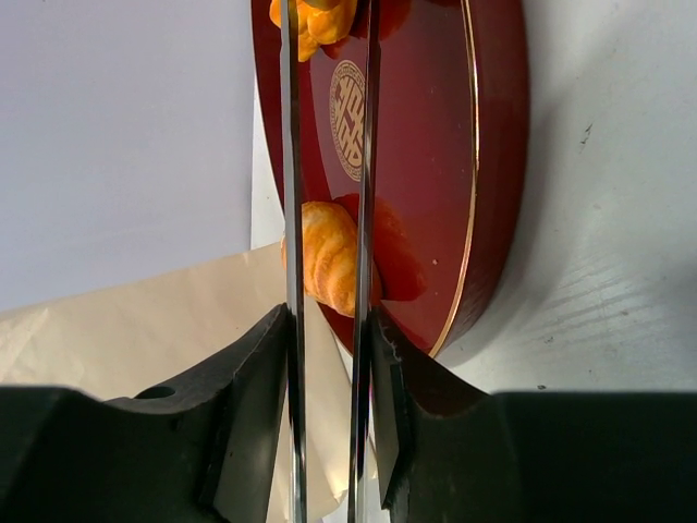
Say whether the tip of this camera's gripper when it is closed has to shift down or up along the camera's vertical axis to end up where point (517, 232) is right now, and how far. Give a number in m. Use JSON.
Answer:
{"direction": "up", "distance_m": 0.029}

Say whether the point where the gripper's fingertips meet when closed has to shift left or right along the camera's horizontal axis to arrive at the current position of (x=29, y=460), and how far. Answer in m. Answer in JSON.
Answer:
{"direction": "left", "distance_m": 0.017}

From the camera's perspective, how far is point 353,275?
0.26m

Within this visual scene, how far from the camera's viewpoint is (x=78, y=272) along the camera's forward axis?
0.79 m

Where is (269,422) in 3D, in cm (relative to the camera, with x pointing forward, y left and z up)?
(10.2, 1.9, -3.7)

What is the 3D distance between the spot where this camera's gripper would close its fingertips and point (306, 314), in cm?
29.4

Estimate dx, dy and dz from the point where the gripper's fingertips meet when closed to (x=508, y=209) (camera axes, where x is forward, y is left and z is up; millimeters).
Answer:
(-9, -59, 36)

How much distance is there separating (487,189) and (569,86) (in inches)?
1.38

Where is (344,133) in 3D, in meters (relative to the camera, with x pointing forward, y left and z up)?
(0.271, 0.003, 0.085)

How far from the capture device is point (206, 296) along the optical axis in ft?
1.41

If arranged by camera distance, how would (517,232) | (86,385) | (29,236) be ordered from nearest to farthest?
(517,232), (86,385), (29,236)

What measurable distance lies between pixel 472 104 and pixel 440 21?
6.4 cm

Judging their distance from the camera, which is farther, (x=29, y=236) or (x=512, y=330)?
(x=29, y=236)

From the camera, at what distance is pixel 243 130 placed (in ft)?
1.96

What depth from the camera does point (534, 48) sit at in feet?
0.41

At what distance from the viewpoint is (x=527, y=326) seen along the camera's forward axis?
0.16m

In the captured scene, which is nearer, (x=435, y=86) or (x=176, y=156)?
(x=435, y=86)

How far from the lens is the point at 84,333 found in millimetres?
393

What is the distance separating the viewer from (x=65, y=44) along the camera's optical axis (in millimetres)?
401

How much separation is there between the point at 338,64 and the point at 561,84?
0.17 meters

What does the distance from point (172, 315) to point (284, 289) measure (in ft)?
0.37

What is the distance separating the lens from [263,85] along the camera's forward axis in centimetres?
36.3

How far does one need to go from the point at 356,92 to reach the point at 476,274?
14.4 centimetres

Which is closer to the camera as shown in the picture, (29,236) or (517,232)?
(517,232)

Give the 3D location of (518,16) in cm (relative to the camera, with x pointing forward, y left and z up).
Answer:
(12.4, -5.0, 7.4)

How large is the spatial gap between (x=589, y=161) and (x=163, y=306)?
15.56 inches

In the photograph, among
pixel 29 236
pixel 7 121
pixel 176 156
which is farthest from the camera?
pixel 29 236
